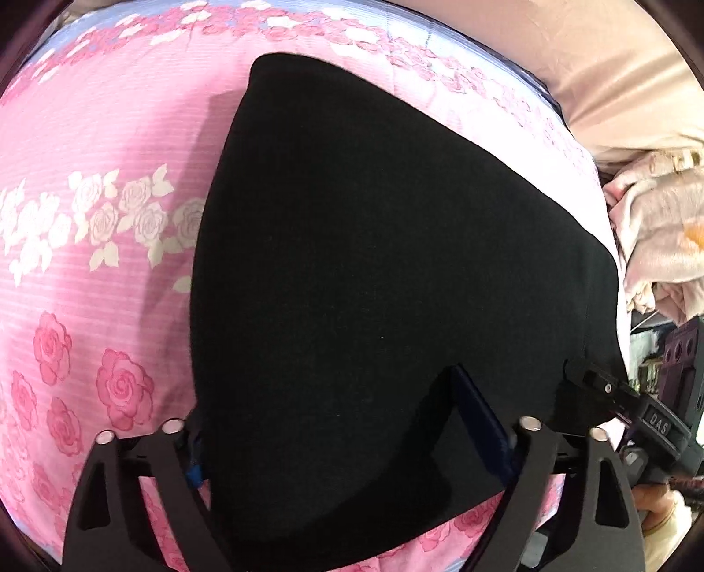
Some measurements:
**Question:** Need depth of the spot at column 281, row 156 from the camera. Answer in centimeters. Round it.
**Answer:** 11 cm.

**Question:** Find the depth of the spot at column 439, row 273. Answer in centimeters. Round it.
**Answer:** 14 cm.

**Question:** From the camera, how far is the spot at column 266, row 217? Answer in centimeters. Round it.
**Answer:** 11 cm.

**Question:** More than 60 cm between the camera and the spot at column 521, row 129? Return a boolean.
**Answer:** False

